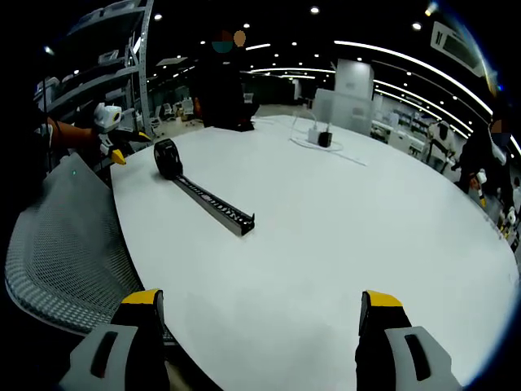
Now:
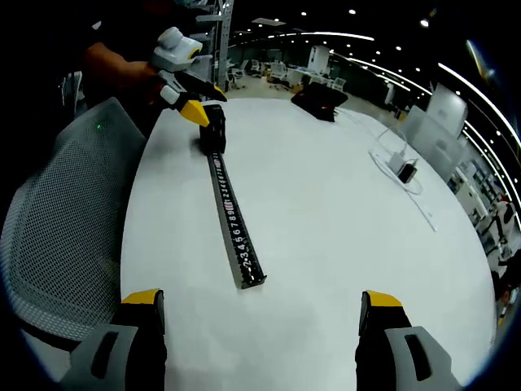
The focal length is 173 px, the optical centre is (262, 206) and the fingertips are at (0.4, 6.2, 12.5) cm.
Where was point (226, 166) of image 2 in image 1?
[192, 181]
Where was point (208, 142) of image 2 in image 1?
[169, 168]
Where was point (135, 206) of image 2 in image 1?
[127, 229]
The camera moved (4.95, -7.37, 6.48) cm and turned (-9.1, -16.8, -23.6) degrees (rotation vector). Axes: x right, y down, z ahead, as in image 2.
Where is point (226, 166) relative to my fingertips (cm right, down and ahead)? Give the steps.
In image 1: (192, 181)
Lens distortion: too large to triangulate
Estimated depth ≈ 26.9 cm
Right of the camera ≈ -5.8 cm
Down from the camera ≈ -6.4 cm
Offset = (right, down, depth) - fingertips = (-5.8, -6.4, 26.9) - (0.4, 6.2, 12.5) = (-6.2, -12.6, 14.4) cm
Between the fingers? no
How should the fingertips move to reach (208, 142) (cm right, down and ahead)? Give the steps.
In image 1: (169, 168)
Lens distortion: too large to triangulate
Estimated depth ≈ 29.1 cm
Right of the camera ≈ -9.9 cm
Down from the camera ≈ -11.9 cm
Offset = (right, down, depth) - fingertips = (-9.9, -11.9, 29.1) - (0.4, 6.2, 12.5) = (-10.3, -18.1, 16.6) cm
Between the fingers? no
